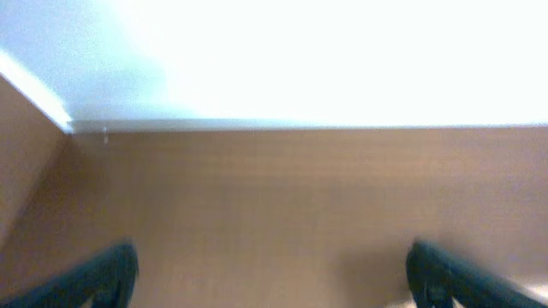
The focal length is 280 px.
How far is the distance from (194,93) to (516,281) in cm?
65.0

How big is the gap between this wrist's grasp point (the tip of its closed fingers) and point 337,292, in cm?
39.1

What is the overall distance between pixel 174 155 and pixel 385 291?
465mm

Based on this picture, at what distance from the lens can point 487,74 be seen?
51.2 centimetres

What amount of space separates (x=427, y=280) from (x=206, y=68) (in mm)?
524

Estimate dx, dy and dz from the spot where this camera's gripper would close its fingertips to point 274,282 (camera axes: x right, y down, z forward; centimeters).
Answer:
(-0.1, 17.1, 34.8)

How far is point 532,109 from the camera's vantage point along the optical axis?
567 millimetres

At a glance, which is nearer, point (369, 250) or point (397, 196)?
point (369, 250)

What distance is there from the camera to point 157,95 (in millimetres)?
601

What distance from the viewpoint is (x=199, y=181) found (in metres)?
0.548

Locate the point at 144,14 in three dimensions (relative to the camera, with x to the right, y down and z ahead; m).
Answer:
(-0.208, -0.222, 0.438)

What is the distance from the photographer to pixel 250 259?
0.465m

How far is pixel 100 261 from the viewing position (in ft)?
0.249

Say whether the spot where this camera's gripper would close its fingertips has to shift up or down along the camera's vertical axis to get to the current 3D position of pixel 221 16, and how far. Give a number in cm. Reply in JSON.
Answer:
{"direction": "up", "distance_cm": 25.2}

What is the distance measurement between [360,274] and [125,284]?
0.422 m

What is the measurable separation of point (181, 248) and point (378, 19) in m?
0.498

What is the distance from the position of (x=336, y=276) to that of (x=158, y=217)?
0.332 meters

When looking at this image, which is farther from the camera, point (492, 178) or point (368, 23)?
point (492, 178)

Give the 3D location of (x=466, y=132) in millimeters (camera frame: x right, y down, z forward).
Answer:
(385, -46, 556)

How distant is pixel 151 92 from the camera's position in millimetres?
596

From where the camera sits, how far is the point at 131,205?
21.04 inches

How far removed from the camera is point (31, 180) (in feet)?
1.867

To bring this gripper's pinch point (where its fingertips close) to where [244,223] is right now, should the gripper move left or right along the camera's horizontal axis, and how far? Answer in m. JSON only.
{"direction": "left", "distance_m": 0.054}

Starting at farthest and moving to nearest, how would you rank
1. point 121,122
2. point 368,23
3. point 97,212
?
1. point 121,122
2. point 97,212
3. point 368,23

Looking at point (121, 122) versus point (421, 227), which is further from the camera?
point (121, 122)

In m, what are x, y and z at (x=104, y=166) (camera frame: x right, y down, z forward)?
(-0.365, 0.025, 0.587)

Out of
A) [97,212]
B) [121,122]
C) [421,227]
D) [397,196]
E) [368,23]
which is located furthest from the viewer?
[121,122]
